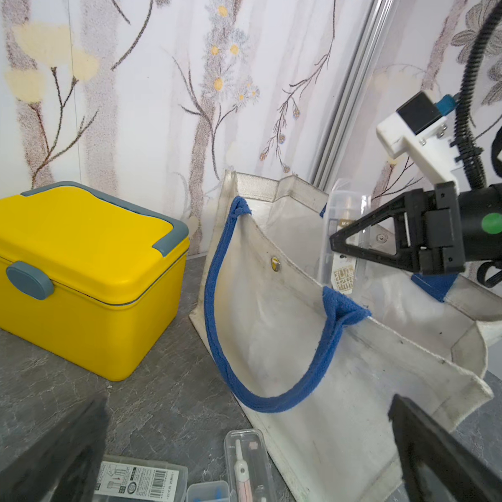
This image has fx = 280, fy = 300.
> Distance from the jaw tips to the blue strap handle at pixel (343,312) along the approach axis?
8.9 centimeters
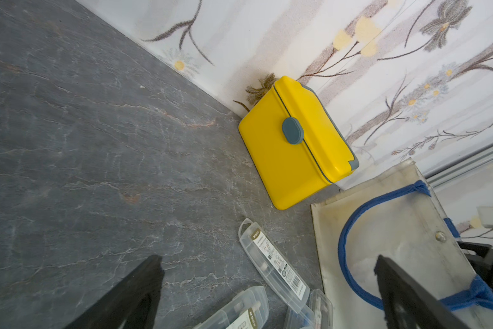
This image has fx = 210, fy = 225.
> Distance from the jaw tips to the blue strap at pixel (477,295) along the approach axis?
7.9 centimeters
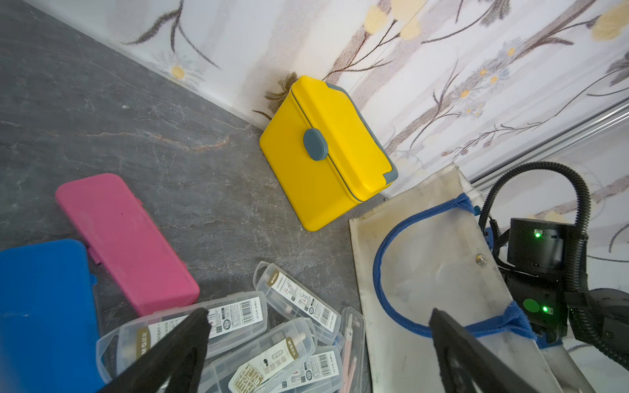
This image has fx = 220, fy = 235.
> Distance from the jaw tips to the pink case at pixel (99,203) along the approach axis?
12.3 centimeters
